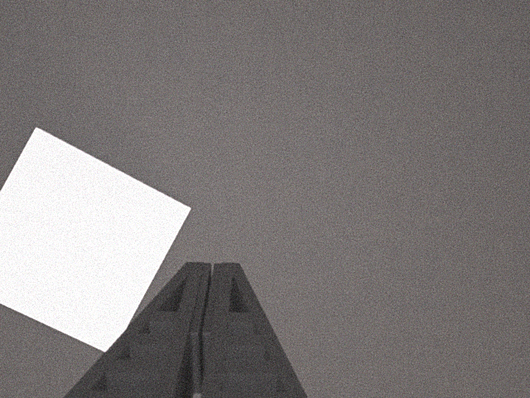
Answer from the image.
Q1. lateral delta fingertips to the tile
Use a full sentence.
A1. Lining my fingers up with the tile takes a sideways move of 1.8 inches to the left.

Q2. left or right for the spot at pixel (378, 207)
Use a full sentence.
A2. The spot at pixel (378, 207) is positioned to the gripper's right.

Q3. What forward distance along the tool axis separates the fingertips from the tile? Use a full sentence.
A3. The gripper's remaining advance to be level with the tile is 1.2 inches.

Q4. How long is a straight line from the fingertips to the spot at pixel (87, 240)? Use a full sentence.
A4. Right now, the spot at pixel (87, 240) is 2.1 inches from the gripper tips.

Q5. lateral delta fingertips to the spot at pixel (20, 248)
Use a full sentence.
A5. To line the gripper up with the spot at pixel (20, 248), it needs to move 2.5 inches to the left.

